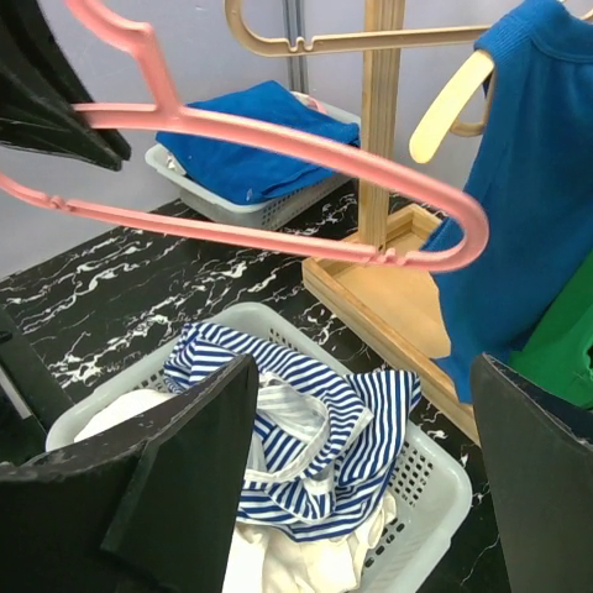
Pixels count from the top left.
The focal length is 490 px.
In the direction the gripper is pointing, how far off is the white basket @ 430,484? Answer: 86 millimetres.
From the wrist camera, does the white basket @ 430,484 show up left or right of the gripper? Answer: Right for the white basket @ 430,484.
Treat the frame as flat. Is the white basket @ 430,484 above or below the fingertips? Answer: The white basket @ 430,484 appears below the fingertips in the frame.
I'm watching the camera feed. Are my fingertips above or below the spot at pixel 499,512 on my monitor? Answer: The fingertips appear above the spot at pixel 499,512 in the image.
